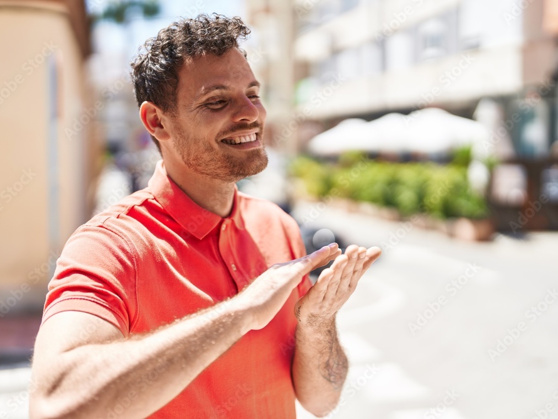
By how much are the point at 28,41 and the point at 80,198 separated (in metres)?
4.90

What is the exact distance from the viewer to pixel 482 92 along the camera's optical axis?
57.7ft

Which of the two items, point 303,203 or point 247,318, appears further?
point 303,203

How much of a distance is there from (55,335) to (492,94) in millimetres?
17845

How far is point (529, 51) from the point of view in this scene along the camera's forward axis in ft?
48.2

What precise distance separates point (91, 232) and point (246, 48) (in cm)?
102

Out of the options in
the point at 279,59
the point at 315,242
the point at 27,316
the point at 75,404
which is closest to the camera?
the point at 75,404

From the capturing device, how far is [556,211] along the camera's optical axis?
13.6m

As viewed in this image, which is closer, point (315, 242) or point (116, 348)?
point (116, 348)

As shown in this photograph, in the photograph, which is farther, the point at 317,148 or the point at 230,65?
the point at 317,148

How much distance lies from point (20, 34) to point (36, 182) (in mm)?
1867

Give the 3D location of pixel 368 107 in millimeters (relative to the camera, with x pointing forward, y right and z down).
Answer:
(25454, 3947, -4475)

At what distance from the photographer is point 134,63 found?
181cm

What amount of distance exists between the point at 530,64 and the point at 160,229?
1526 cm

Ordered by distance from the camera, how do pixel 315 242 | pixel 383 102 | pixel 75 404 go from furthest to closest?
pixel 383 102, pixel 315 242, pixel 75 404

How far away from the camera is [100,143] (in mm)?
20719

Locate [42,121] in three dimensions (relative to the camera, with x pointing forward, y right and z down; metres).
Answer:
(7.35, -3.04, -1.13)

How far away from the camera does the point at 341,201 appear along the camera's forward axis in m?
18.8

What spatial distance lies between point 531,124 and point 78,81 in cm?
1216

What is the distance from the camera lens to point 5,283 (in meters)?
7.10

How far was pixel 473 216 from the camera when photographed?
1236 centimetres

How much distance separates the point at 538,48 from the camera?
14.5 m

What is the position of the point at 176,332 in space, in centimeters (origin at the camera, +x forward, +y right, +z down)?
(114, -20, 24)
